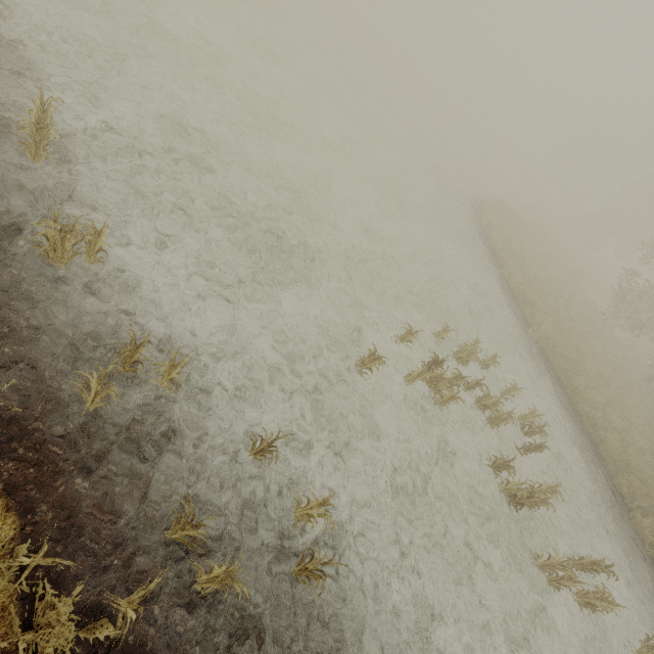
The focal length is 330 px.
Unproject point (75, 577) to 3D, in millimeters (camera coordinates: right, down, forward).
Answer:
(-1993, 1985, 2588)

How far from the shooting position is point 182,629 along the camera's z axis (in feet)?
9.23

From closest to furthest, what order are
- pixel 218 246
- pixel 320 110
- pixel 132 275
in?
pixel 132 275 → pixel 218 246 → pixel 320 110

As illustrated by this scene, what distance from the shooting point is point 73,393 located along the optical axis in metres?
3.22

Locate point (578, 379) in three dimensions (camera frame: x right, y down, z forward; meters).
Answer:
(9.20, 1.92, 11.94)

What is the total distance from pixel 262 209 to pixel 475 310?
7908 millimetres

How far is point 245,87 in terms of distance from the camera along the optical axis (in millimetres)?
9945

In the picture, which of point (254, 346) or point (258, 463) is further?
point (254, 346)

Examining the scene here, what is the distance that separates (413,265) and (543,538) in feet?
24.5

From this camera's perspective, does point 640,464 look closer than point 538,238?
Yes

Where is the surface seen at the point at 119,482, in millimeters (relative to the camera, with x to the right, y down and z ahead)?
(-1955, 1465, 3074)

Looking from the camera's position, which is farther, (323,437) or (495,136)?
(495,136)

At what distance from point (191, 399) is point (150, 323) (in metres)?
1.11

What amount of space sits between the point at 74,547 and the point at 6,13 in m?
8.09

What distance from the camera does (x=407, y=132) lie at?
19.8 m

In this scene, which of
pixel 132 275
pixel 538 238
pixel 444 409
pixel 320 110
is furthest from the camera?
pixel 538 238

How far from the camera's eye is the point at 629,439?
37.6ft

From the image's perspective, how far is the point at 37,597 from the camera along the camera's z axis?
2414 millimetres

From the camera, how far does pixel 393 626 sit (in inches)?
158

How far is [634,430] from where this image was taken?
1233cm

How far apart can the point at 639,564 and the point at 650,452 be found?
6309 mm

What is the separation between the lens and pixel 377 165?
43.9ft
